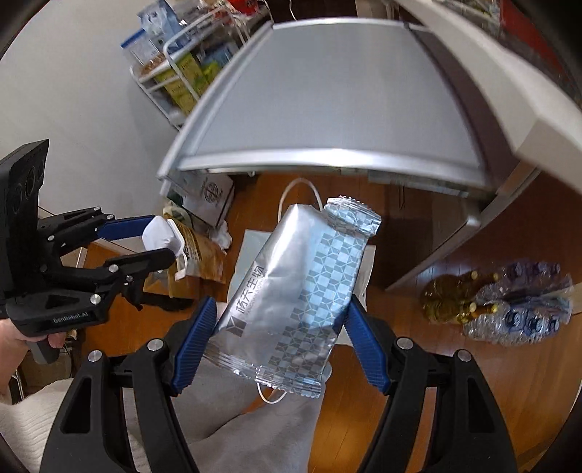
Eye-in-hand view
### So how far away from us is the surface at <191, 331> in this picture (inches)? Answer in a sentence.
The surface at <191, 331> appears at a camera distance of 3.3in.

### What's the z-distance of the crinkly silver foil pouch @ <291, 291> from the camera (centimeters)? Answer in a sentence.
From the viewpoint of this photo, the crinkly silver foil pouch @ <291, 291> is 10.8cm away.

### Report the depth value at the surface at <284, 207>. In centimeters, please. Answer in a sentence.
The estimated depth of the surface at <284, 207> from the camera is 104.2cm.

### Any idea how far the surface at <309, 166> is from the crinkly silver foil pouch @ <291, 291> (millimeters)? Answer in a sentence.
The Euclidean distance from the surface at <309, 166> to the crinkly silver foil pouch @ <291, 291> measures 143mm.

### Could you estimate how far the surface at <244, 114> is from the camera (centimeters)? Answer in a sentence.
Measured from the camera, the surface at <244, 114> is 27.0cm away.

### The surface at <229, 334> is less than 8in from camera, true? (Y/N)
Y

